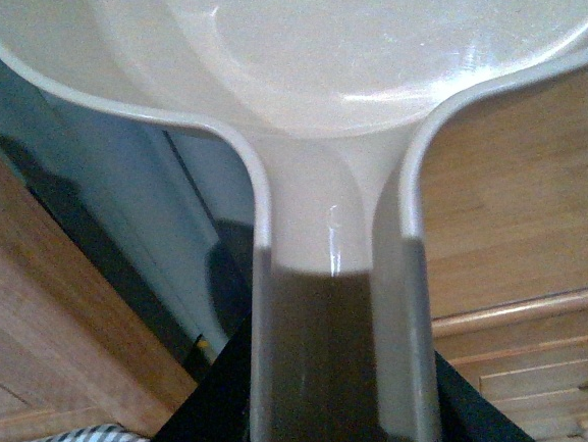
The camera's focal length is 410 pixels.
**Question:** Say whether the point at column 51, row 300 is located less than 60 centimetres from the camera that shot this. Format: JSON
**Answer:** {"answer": true}

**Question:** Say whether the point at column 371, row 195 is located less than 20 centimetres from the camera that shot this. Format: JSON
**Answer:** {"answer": true}

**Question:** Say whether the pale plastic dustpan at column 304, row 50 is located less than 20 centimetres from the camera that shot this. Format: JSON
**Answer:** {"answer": true}

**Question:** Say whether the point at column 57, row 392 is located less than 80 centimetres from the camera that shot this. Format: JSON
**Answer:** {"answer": true}

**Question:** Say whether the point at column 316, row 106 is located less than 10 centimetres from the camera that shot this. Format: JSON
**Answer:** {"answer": false}

